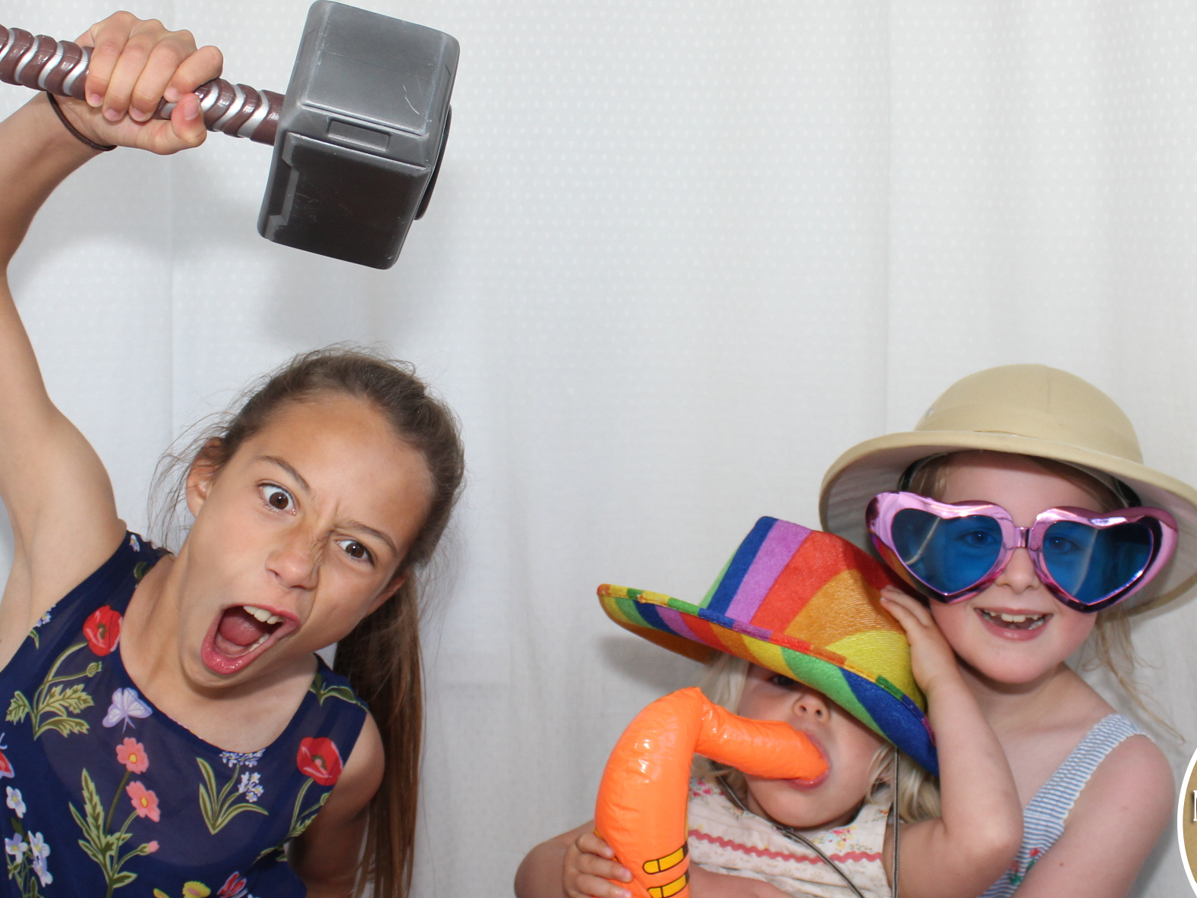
- Distance of the heart-shaped sunglasses at (992, 539) from the lens in meters? Roughly is fine.
= 1.1
- Distance of point (1066, 745) from the lens in meters? Roughly is fine.
= 1.2
- Distance of the rainbow striped cowboy hat at (798, 625) from the lens in meters? Roughly is fine.
= 1.2
- Distance of the orange inflatable toy at (666, 795) from the lens in meters? Roughly is fine.
= 1.1
- Distance of point (521, 353) from the lens in meters? Roughly is fine.
= 1.5
- Distance of the toy hammer at (311, 130) from the lens in meters? Roughly is fine.
= 1.0
- If I'm looking through this camera, how far away is point (902, 376) in meters? Roughly is fine.
= 1.5
